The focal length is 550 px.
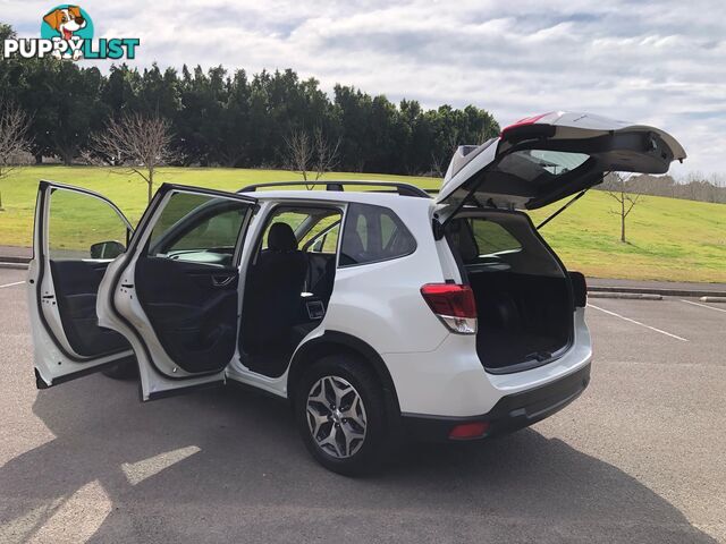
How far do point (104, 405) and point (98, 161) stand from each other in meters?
44.2

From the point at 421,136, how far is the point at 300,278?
77.9 metres

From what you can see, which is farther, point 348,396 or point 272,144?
point 272,144

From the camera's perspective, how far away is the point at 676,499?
3.26 meters

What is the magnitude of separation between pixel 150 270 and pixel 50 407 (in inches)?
66.8

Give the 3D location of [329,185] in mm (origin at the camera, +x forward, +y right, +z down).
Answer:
(3973, -240, -623)

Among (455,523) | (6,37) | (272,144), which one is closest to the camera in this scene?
(455,523)

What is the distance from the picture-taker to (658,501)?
3.22m

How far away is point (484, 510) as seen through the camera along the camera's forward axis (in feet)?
9.87

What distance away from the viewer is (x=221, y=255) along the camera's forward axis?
15.2ft

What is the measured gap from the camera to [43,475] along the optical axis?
3199 mm

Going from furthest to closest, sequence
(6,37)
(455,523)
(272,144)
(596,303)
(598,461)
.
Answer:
(272,144) → (6,37) → (596,303) → (598,461) → (455,523)

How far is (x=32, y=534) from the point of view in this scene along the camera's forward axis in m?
2.64

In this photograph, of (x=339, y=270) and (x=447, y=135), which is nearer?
(x=339, y=270)

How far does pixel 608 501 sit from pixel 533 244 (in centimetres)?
172

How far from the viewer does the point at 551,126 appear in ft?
8.76

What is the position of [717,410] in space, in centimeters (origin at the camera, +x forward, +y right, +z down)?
(492, 315, 124)

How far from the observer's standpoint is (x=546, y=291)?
3.98 meters

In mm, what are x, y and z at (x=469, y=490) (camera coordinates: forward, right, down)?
(3234, 620, 1276)

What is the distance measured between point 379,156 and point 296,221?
246 ft

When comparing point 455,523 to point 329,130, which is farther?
point 329,130

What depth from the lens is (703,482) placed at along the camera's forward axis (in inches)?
138

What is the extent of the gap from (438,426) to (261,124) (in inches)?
2955
